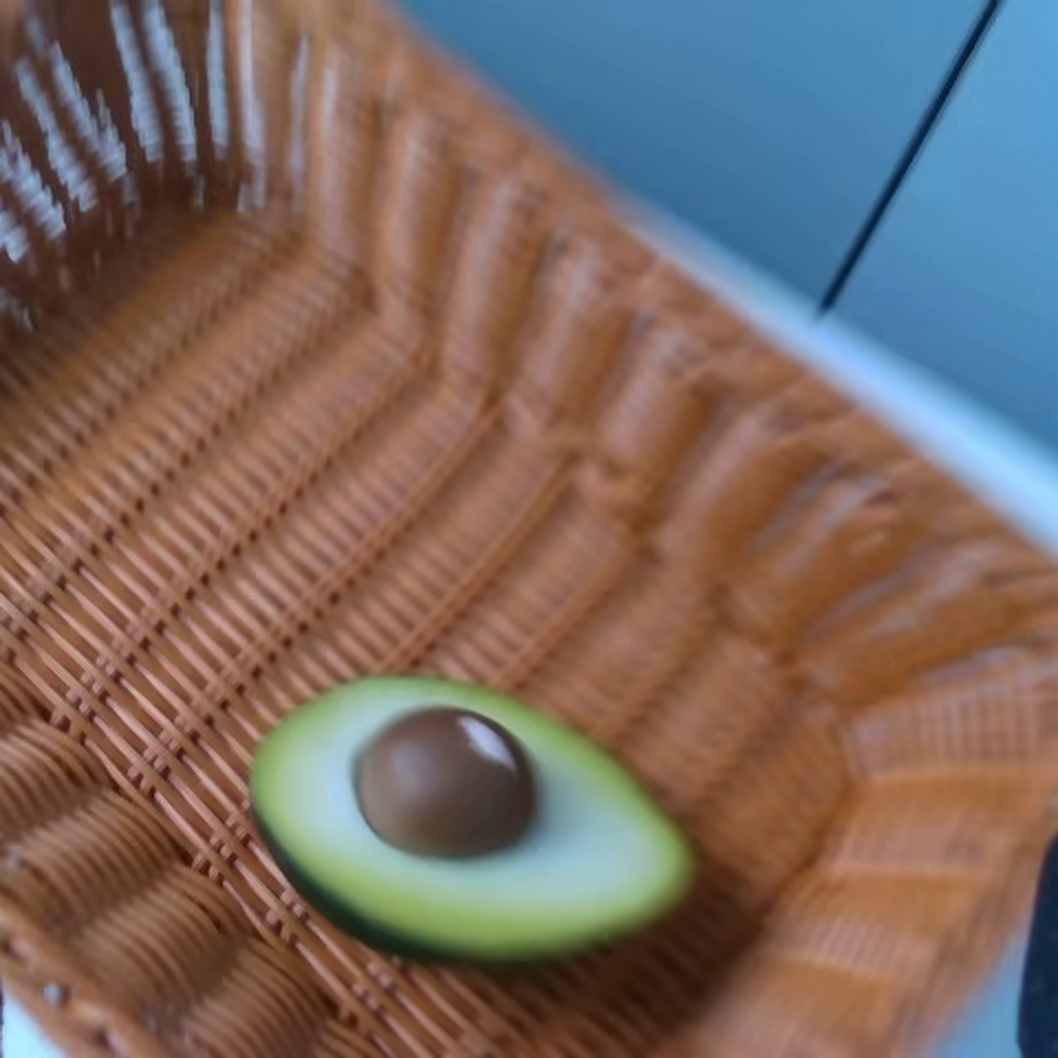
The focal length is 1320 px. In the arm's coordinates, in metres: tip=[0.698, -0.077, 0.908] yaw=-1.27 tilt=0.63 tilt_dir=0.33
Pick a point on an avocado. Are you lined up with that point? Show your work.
Avocado: pixel (446, 821)
Spot straight below the gripper: (504, 865)
Offset right in the picture ≈ -0.011 m
Offset up in the picture ≈ 0.009 m
Picture right, in the arm's axes = (cos(yaw), sin(yaw)) = (cos(-1.27), sin(-1.27)) = (0.296, -0.955)
Picture up, in the arm's axes = (-sin(yaw), cos(yaw)) = (0.955, 0.296)
Move = offset right * picture right + offset up * picture up = -0.011 * (0.296, -0.955) + 0.009 * (0.955, 0.296) = (0.005, 0.013) m
Target = tip + move = (0.698, -0.077) + (0.005, 0.013) = (0.703, -0.064) m
Length of the move = sqrt(0.005^2 + 0.013^2) = 0.014 m
Lined up (within 0.02 m)? 0.014 < 0.02, so yes
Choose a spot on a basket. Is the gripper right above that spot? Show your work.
Basket: pixel (219, 375)
Spot straight below the gripper: (504, 865)
Offset right in the picture ≈ -0.072 m
Offset up in the picture ≈ 0.123 m
Picture right, in the arm's axes = (cos(yaw), sin(yaw)) = (cos(-1.27), sin(-1.27)) = (0.296, -0.955)
Picture up, in the arm's axes = (-sin(yaw), cos(yaw)) = (0.955, 0.296)
Move = offset right * picture right + offset up * picture up = -0.072 * (0.296, -0.955) + 0.123 * (0.955, 0.296) = (0.096, 0.105) m
Target = tip + move = (0.698, -0.077) + (0.096, 0.105) = (0.794, 0.028) m
Length of the move = sqrt(0.096^2 + 0.105^2) = 0.142 m
Lined up (within 0.02 m)? 0.142 >= 0.02, so no
